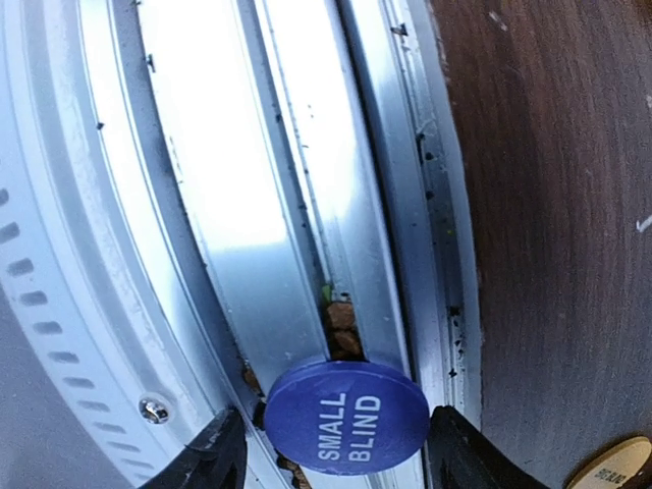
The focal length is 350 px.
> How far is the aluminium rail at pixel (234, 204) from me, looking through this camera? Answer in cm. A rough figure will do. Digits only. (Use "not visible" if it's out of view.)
7
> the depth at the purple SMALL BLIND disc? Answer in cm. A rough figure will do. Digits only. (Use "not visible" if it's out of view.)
8
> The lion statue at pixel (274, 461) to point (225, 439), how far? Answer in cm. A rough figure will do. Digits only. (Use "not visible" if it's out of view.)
not visible
